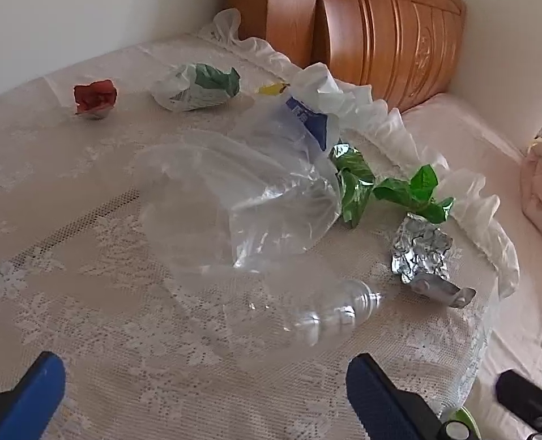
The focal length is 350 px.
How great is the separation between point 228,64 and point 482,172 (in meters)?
1.097

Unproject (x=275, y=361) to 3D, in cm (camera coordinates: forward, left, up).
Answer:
(21.7, -0.5, -9.2)

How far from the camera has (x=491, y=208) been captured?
0.373 meters

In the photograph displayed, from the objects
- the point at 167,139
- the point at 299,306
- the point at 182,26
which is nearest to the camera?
the point at 299,306

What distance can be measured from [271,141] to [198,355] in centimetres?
17.8

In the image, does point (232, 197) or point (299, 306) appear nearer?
point (232, 197)

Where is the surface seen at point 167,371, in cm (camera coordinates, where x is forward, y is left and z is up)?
(19.3, 6.2, -9.3)

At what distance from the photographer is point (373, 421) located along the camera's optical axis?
9.0cm

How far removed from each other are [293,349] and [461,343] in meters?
0.165

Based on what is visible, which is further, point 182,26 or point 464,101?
point 464,101

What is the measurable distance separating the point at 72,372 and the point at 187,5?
560mm

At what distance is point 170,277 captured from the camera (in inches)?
9.28

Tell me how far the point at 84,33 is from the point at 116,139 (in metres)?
0.236

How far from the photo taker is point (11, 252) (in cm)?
21.1

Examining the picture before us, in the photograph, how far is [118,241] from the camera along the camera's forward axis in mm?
242

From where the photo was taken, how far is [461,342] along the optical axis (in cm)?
26.6

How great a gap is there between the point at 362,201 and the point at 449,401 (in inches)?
7.38

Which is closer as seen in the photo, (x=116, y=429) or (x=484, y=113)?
(x=116, y=429)

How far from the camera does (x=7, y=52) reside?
32.1 centimetres

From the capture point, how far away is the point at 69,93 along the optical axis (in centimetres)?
35.8

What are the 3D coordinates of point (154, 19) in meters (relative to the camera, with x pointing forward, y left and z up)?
(0.471, 0.166, 0.328)

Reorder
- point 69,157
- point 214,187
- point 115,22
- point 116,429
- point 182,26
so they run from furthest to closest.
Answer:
point 182,26 → point 115,22 → point 69,157 → point 214,187 → point 116,429

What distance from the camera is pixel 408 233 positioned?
0.308 m
